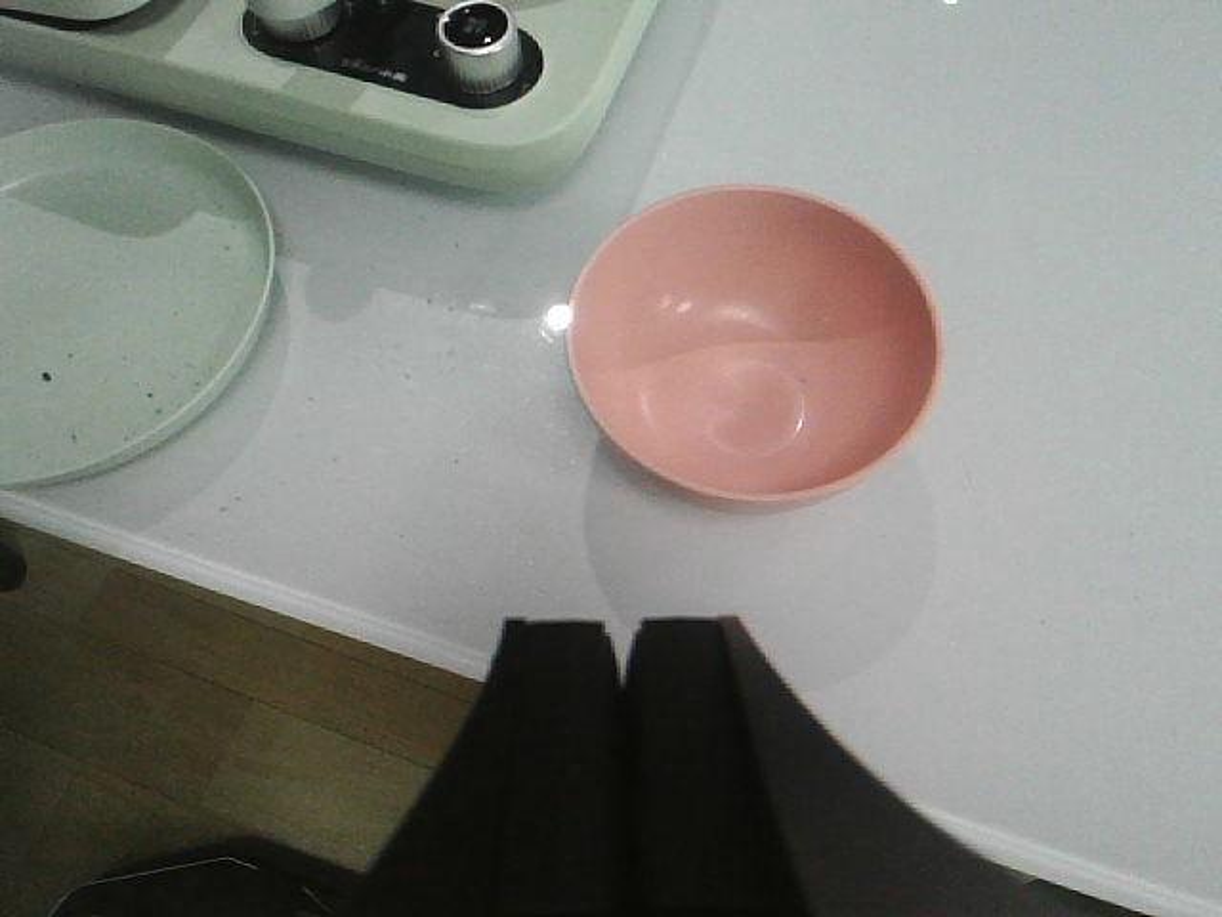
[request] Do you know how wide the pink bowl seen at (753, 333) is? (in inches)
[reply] 5
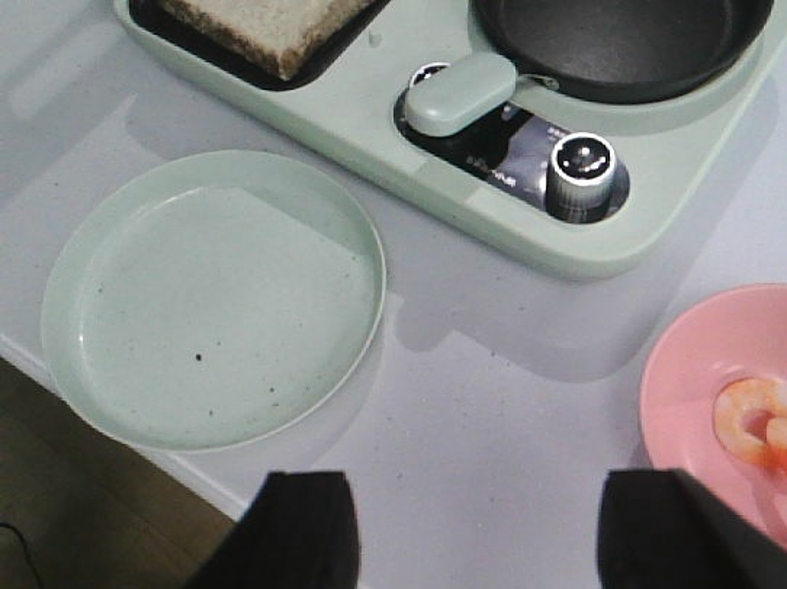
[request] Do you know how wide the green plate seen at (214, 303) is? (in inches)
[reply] 7
